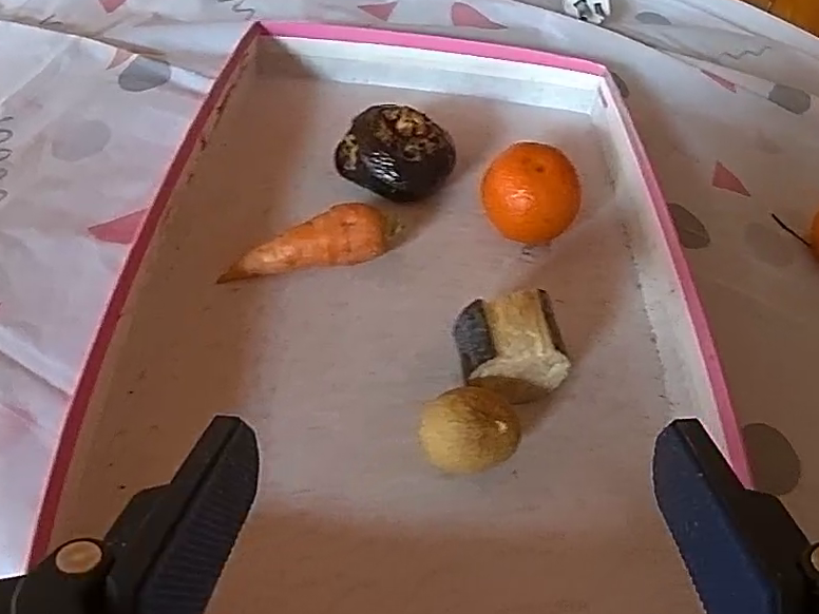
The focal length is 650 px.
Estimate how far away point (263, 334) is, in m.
0.21
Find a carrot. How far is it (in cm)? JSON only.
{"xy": [350, 232], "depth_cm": 22.5}
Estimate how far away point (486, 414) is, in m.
0.18
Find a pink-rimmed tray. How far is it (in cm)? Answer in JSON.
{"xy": [392, 598], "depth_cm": 15.7}
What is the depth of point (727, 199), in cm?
31.9
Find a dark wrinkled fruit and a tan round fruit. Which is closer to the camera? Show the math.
Dark wrinkled fruit: at (392, 151), depth ≈ 25.4 cm
Tan round fruit: at (468, 432), depth ≈ 17.3 cm
Compare the depths: 17.3 < 25.4
Closer to the camera: tan round fruit
